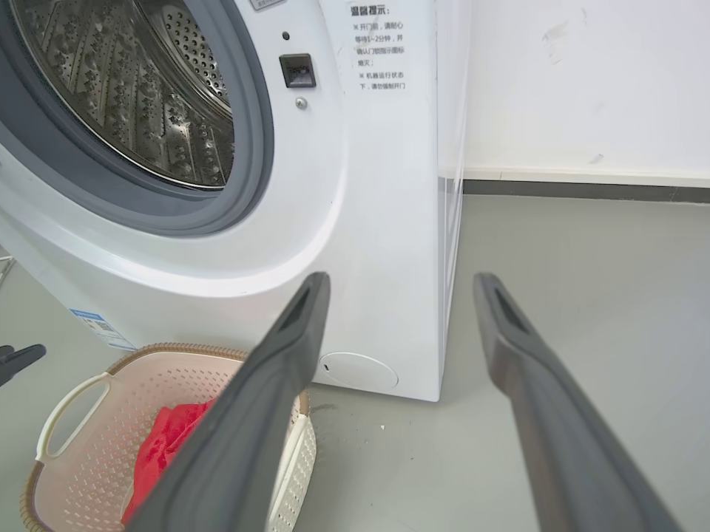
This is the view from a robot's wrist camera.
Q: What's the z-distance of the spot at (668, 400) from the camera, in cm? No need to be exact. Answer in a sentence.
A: Along the camera's viewing axis, the spot at (668, 400) is 48 cm out.
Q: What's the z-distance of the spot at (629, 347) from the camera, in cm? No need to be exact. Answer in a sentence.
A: Along the camera's viewing axis, the spot at (629, 347) is 55 cm out.
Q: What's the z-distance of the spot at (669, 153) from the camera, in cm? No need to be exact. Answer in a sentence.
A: Along the camera's viewing axis, the spot at (669, 153) is 70 cm out.
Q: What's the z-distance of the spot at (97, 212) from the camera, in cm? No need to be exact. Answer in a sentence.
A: Along the camera's viewing axis, the spot at (97, 212) is 44 cm out.
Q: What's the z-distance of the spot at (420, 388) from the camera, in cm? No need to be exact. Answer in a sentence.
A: Along the camera's viewing axis, the spot at (420, 388) is 51 cm out.
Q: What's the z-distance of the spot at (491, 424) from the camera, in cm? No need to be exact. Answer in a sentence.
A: Along the camera's viewing axis, the spot at (491, 424) is 52 cm out.
